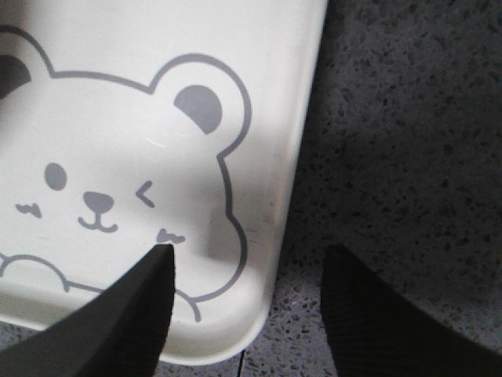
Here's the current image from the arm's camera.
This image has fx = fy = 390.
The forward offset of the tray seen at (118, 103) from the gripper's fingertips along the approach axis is 3.1 centimetres.
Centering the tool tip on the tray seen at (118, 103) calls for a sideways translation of 4.5 centimetres left.
